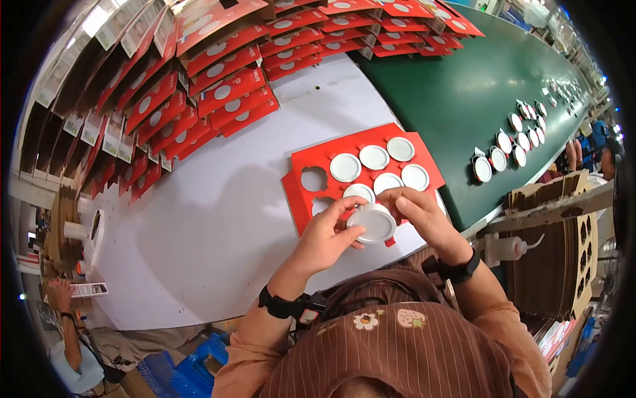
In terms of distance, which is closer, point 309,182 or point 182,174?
point 309,182

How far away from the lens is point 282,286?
0.275 m

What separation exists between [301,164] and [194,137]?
0.312m

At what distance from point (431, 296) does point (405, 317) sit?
6.59 inches

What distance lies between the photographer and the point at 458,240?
0.257 metres

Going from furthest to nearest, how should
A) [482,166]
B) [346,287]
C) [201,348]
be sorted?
[201,348] → [482,166] → [346,287]

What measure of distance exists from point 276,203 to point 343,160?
0.654 feet

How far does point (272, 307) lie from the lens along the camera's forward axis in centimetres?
27.4

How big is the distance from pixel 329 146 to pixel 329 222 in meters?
0.285

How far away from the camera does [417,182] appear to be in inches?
17.83

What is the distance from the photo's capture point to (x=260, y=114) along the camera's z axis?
0.505 meters

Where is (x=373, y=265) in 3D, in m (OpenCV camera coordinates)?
(0.131, 0.144, 0.461)

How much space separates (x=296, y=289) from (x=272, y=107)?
18.13 inches

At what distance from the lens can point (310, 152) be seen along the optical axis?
1.667 ft

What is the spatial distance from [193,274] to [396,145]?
68.4 centimetres

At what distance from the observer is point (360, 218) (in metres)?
0.292

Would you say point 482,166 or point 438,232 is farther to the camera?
point 482,166

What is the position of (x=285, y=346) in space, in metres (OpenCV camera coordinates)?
(-0.058, 0.242, 0.286)

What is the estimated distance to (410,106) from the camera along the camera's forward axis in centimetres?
52.1

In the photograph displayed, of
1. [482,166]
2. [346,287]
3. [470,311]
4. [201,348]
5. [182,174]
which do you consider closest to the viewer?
[470,311]

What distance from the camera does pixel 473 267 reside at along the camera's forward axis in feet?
0.816

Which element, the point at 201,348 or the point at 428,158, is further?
the point at 201,348

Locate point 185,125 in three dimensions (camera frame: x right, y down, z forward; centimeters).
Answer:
(-33.3, -19.8, 39.8)
